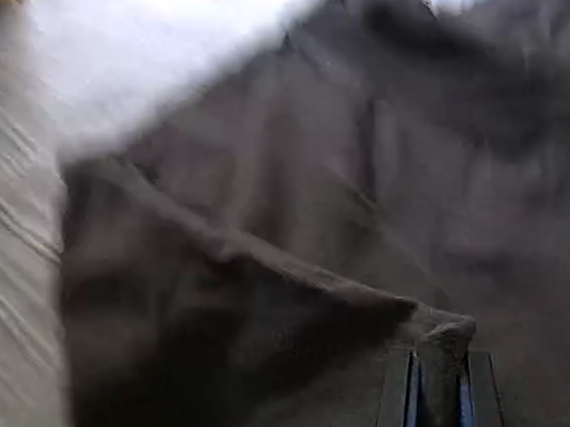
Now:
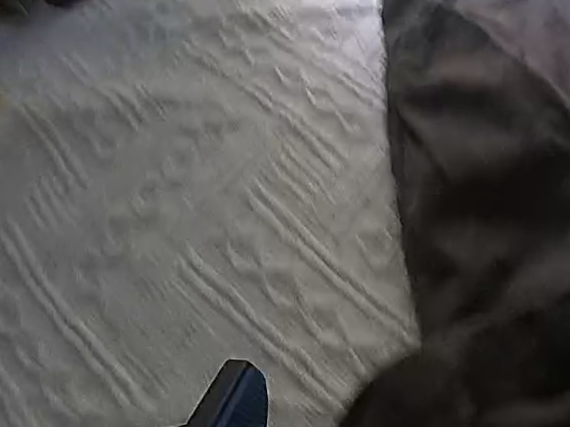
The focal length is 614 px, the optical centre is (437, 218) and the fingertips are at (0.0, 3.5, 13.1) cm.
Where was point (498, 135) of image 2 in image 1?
[132, 325]
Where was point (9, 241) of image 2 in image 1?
out of view
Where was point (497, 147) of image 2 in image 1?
[131, 341]
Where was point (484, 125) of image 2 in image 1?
[118, 317]
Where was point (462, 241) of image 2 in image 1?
out of view
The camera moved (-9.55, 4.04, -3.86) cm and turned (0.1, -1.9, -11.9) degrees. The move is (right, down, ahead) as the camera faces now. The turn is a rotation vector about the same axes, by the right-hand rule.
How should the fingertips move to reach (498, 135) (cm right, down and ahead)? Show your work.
Same point in image 1: (132, 325)
Lens distortion: large, but it has little effect on this depth
Without the rotation = (132, 325) rotated by (-0.1, 1.9, 11.9) degrees = (142, 262)
Parallax in x = 142 - 498 = -356 px
Pixels from centre = 142 - 437 = -295 px
Depth = (focal length * move right - pixels from centre * move ahead) / parallax = (614 * (-9.55) - (-295) * (-3.86)) / (-356) = (-5863.7 - 1138.7) / (-356) = -7002.4 / (-356) = 19.7 cm
Right of the camera = (x - centre x) * depth / focal length = (498 - 437) * 19.7 / 614 = 2.0 cm
Down from the camera = (y - centre y) * depth / focal length = (135 - 218) * 19.7 / 614 = -2.7 cm
Offset = (right, down, depth) - fingertips = (2.0, -2.7, 19.7) - (0.0, 3.5, 13.1) = (2.0, -6.2, 6.6) cm
Is that point where the fingertips would close? no
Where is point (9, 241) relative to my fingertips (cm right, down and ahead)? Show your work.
Same point in image 1: out of view, so can't triangulate
Depth by eye ~ 17.2 cm
Right of the camera ~ -14.6 cm
Down from the camera ~ 0.8 cm
Offset = (right, down, depth) - fingertips = (-14.6, 0.8, 17.2) - (0.0, 3.5, 13.1) = (-14.6, -2.7, 4.1) cm
Is that point where the fingertips would close? no
